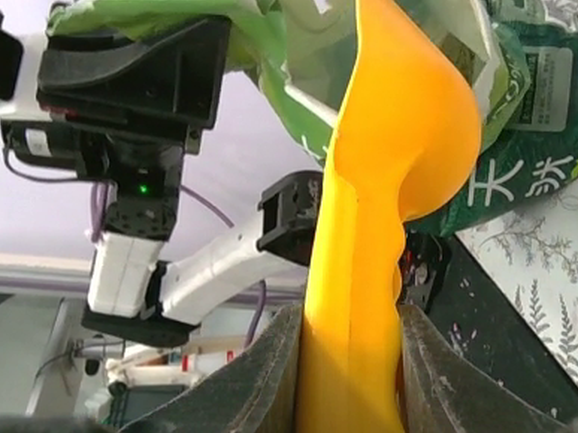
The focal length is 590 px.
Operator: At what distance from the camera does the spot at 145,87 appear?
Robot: About 0.351m from the camera.
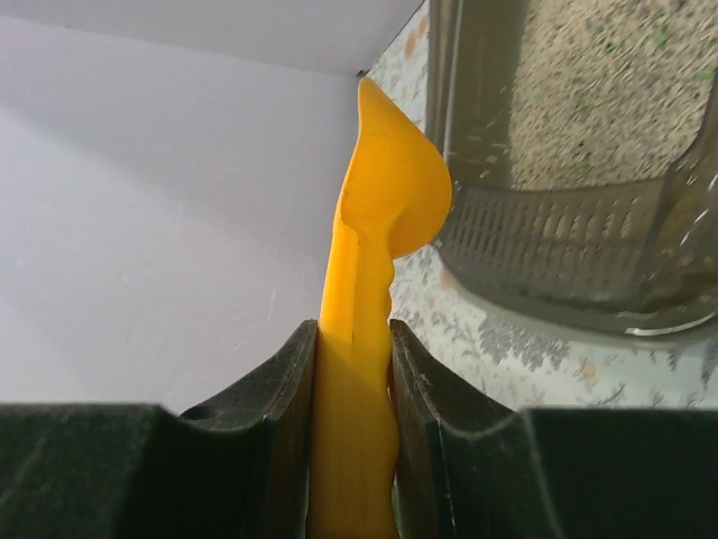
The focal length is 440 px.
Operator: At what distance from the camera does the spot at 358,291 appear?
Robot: About 0.140m from the camera.
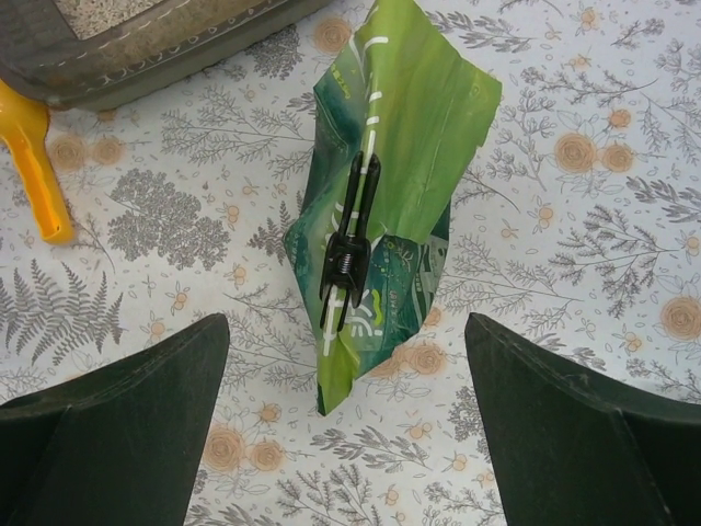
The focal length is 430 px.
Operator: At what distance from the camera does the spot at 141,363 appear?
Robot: About 0.097m from the camera.
